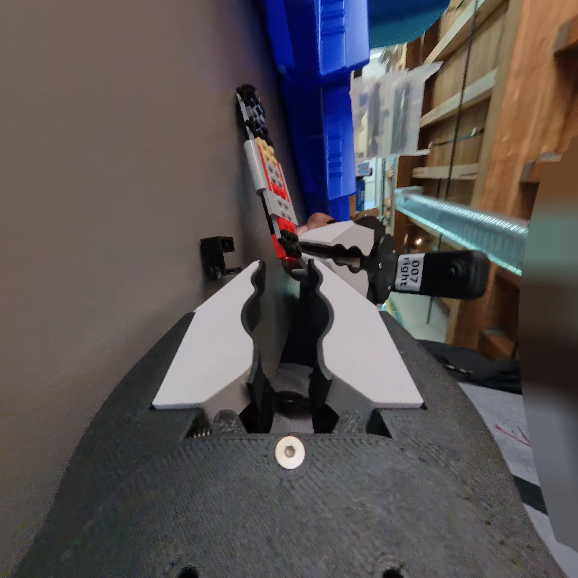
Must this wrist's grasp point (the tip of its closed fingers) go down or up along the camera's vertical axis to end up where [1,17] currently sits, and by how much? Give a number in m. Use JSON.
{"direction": "up", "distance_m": 0.038}

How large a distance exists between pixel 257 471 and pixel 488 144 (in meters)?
4.311

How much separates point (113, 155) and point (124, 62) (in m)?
0.032

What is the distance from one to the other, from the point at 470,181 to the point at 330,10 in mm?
5226

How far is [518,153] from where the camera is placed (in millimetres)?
2913

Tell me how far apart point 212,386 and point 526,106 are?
4328 millimetres

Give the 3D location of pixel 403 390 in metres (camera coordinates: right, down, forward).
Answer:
(0.031, 0.028, 0.066)

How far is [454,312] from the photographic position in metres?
3.991

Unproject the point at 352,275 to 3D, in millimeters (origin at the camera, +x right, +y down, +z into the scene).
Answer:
(54, -12, 206)

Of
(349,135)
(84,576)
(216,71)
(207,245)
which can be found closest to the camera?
(84,576)

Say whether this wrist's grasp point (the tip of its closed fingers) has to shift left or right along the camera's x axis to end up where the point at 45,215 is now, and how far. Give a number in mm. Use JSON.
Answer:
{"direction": "left", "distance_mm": 56}

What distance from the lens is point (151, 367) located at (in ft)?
0.240

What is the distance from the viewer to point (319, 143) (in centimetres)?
33.9

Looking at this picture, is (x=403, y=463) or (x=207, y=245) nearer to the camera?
(x=403, y=463)

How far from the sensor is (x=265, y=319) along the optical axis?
0.225 meters

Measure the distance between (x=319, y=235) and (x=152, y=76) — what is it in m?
0.119

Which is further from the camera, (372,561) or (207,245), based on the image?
(207,245)

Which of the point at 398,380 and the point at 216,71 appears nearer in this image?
the point at 398,380

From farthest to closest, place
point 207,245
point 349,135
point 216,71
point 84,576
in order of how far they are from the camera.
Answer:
point 349,135, point 216,71, point 207,245, point 84,576

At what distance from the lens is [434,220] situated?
3981 millimetres

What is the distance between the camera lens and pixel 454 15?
4770mm

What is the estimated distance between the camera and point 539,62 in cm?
257.2

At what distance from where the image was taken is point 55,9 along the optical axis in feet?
0.191

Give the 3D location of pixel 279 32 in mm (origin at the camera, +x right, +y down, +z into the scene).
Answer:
(-9, -241, 229)

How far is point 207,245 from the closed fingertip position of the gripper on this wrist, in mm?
55

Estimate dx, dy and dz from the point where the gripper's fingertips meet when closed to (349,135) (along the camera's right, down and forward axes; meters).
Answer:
(0.124, -0.295, 0.341)

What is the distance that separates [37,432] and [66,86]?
8.2 centimetres
